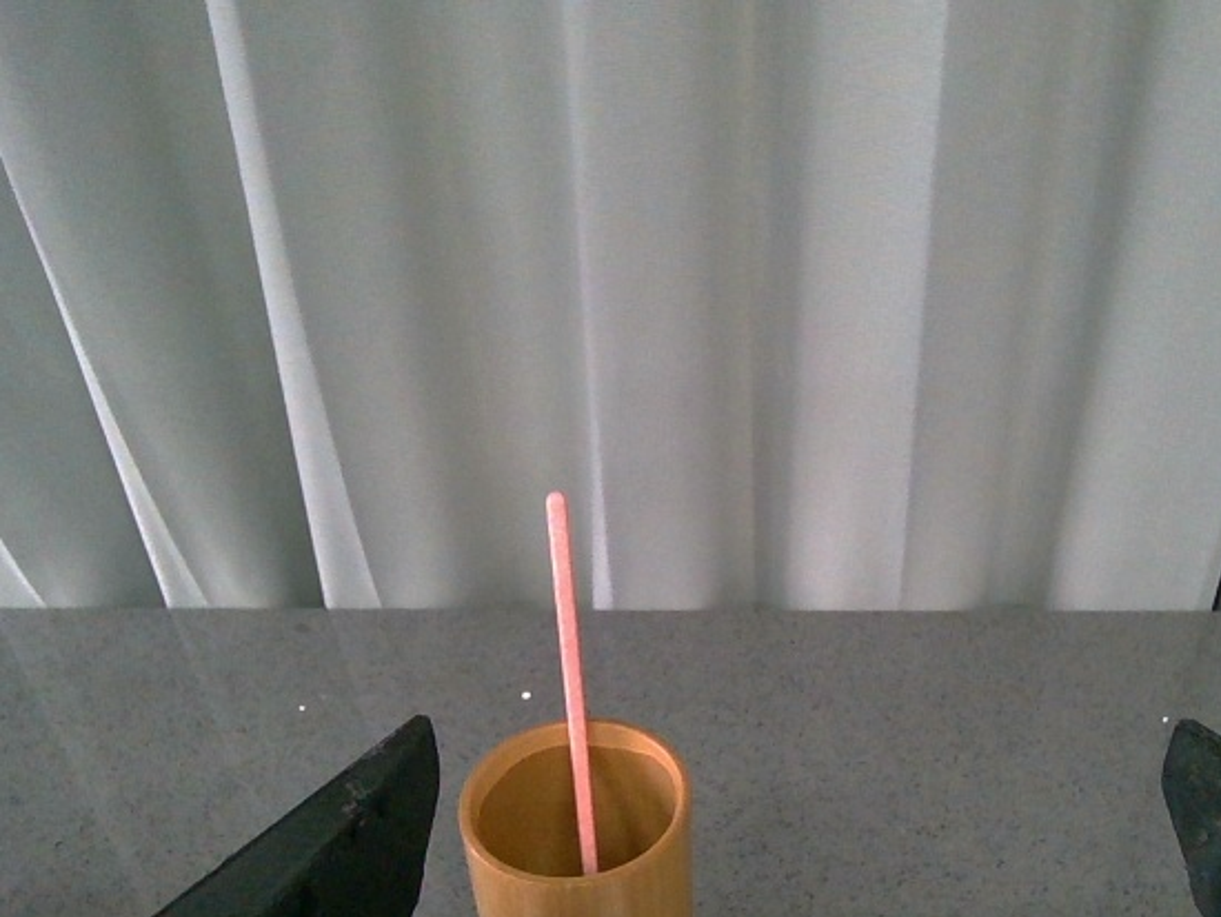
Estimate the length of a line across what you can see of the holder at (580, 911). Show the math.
Actual size ≈ 7.2 cm
Opposite edges: (475, 895), (688, 891)
Size in pixels = √((688 − 475)² + (895 − 891)²) = 213 px
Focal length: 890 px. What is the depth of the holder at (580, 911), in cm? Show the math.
Distance from the camera = focal length × actual size / size in pixels = 890 × 7.2 / 213 = 30.1 cm
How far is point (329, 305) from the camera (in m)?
0.52
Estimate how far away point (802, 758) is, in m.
0.51
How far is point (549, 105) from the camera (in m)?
0.50
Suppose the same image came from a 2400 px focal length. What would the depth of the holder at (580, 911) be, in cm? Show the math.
Distance from the camera = focal length × actual size / size in pixels = 2400 × 7.2 / 213 = 81.1 cm
